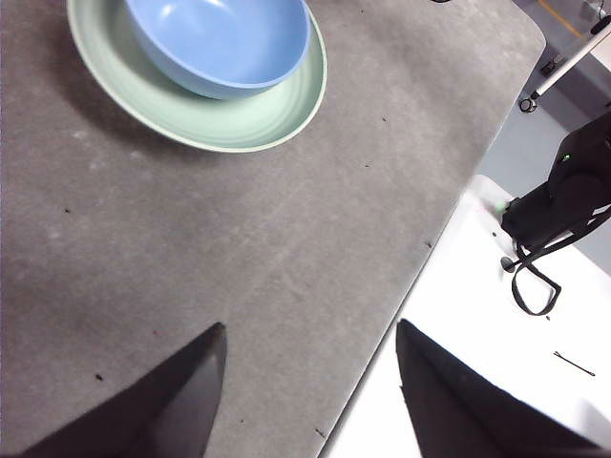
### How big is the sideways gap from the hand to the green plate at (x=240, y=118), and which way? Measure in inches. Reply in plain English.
Taken left-right from the claw, the green plate at (x=240, y=118) is located 3 inches left.

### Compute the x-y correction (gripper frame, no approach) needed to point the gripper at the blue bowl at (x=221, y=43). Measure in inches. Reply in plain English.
The in-plane displacement from the gripper axis to the blue bowl at (x=221, y=43) amounts to 4 inches left and 4 inches up.

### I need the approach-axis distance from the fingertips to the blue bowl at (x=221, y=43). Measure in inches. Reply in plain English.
The remaining forward travel before the fingers are even with the blue bowl at (x=221, y=43) is 14 inches.

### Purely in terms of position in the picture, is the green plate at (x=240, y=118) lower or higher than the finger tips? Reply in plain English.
In the picture, the green plate at (x=240, y=118) appears higher than the finger tips.

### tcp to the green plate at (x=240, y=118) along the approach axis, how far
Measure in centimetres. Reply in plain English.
Counting only the direction the gripper points, the green plate at (x=240, y=118) is ahead of the jaw tips by 32 centimetres.

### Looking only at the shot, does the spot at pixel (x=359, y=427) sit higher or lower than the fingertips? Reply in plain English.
In the shot, the spot at pixel (x=359, y=427) appears lower than the fingertips.

